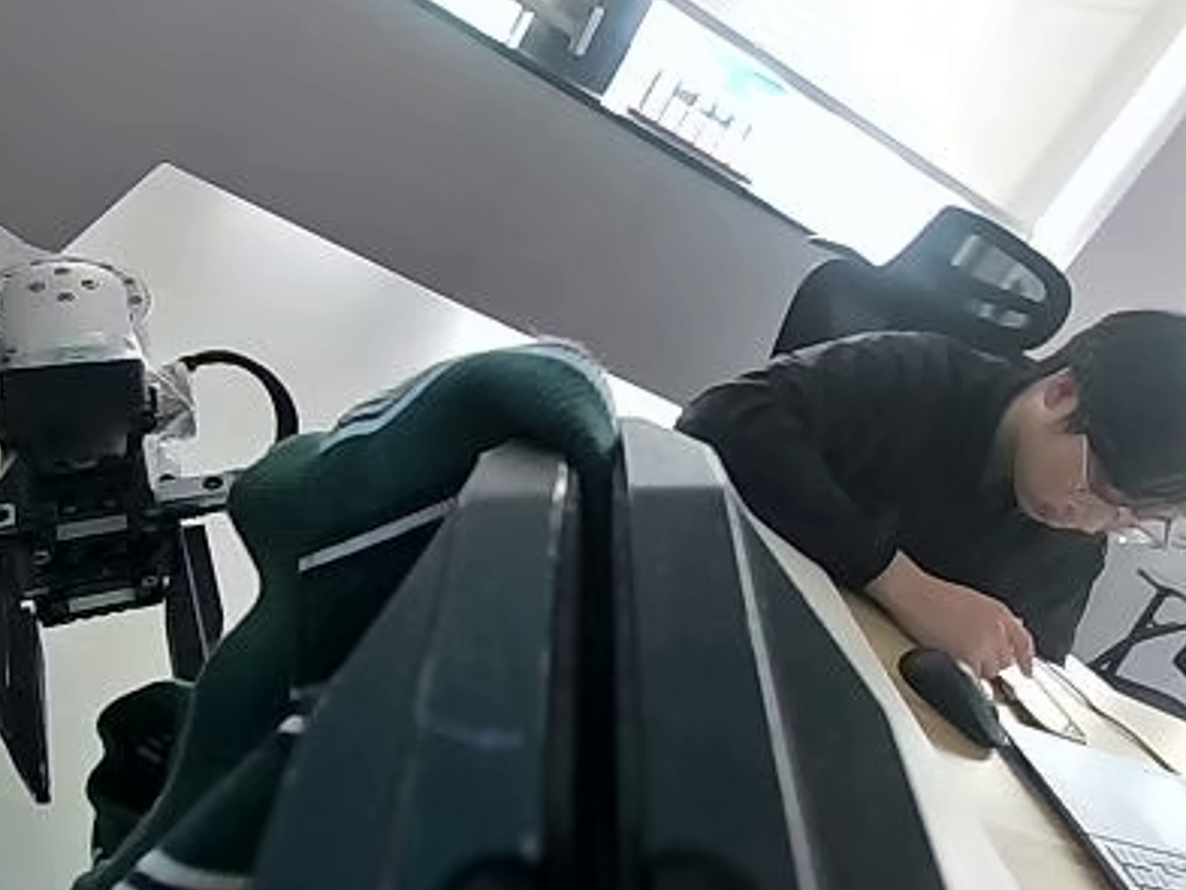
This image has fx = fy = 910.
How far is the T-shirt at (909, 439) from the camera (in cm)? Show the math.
True span ~ 31.0 cm
Opposite edges: (858, 587), (944, 339)
Span in the image = sqrt((944 - 858)**2 + (587 - 339)**2) = 262 px
Depth = focal length * true span / span in the image = 910 * 31.0 / 262 = 107.7 cm
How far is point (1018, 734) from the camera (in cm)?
83.2
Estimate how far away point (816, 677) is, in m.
0.067
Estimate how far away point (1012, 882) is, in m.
0.616
